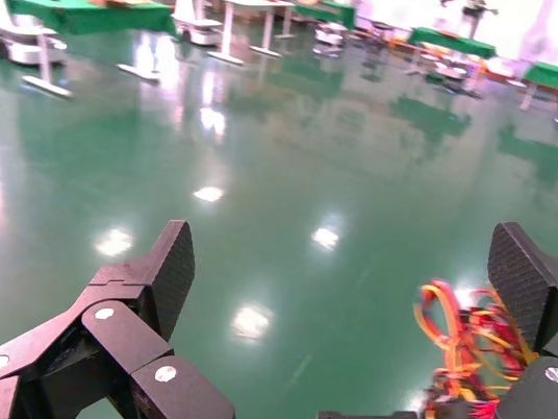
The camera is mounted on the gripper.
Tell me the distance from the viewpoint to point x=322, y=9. 5529 mm.
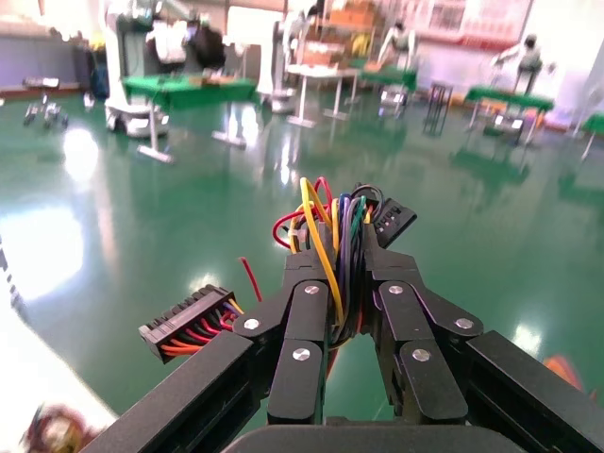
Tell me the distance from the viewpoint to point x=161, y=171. 3464 mm.
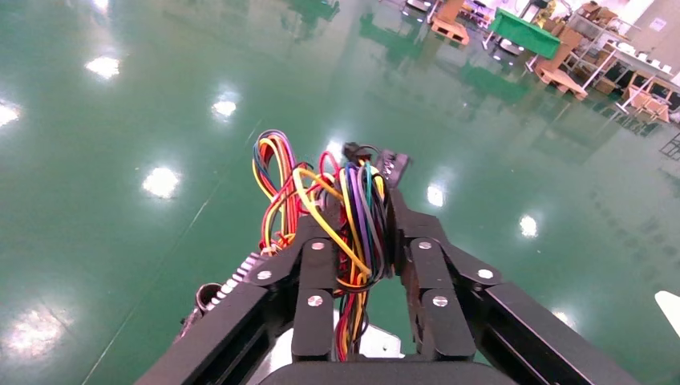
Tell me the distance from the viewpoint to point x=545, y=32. 4964 mm.
